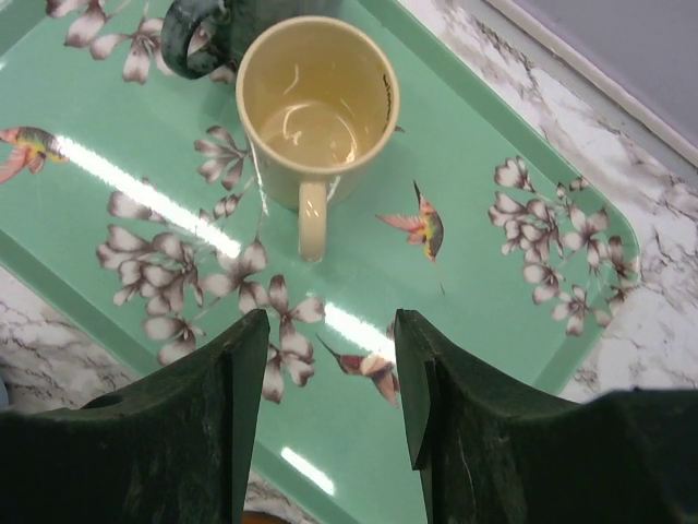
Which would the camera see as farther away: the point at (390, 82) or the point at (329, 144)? The point at (329, 144)
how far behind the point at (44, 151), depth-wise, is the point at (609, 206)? 4.7 cm
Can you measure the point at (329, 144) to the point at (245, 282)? 11.2 cm
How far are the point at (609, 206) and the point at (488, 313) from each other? 12.5 cm
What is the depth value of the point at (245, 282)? 29.1 cm
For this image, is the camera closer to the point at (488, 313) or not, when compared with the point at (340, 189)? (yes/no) No
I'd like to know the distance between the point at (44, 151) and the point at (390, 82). 23.0 cm
